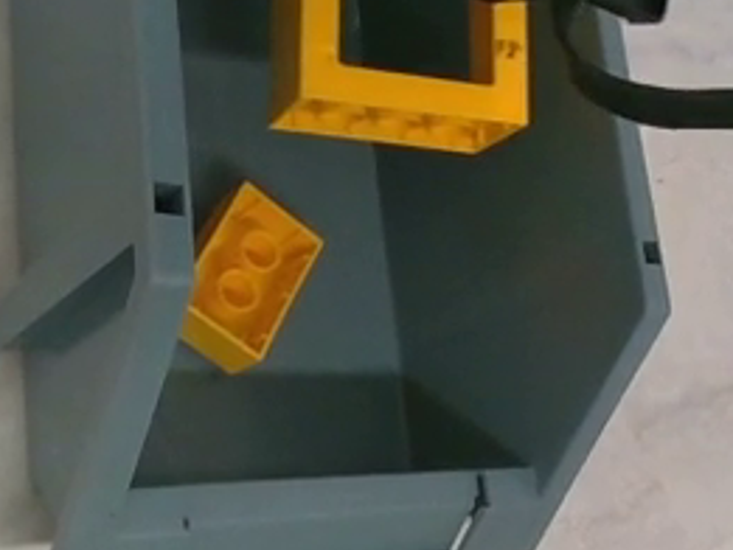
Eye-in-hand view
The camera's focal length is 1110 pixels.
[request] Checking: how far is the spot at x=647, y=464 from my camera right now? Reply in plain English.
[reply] Depth: 0.442 meters.
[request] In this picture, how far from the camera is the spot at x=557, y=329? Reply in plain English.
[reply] 0.324 meters, roughly.
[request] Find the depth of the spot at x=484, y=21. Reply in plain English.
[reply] 0.305 meters from the camera.
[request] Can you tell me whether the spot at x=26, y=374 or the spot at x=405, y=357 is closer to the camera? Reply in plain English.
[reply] The spot at x=26, y=374, by the look of it.
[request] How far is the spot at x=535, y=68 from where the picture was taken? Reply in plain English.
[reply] 0.337 meters from the camera.
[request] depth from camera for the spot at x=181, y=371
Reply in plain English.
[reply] Roughly 0.337 meters from the viewpoint.
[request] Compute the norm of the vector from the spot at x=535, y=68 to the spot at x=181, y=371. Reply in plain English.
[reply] Straight line: 0.142 meters.
